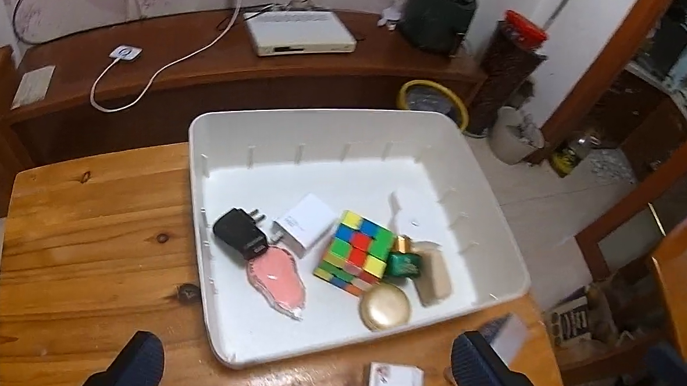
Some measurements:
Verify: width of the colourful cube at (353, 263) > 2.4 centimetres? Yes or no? yes
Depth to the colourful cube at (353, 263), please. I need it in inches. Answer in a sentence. From the viewpoint of this photo, the colourful cube at (353, 263) is 12.3 inches away.
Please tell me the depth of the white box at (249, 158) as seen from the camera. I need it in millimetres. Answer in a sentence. Looking through the camera, the white box at (249, 158) is about 393 millimetres away.
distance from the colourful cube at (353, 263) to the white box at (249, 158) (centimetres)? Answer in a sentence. Taking depth into account, the colourful cube at (353, 263) and the white box at (249, 158) are 17.2 centimetres apart.
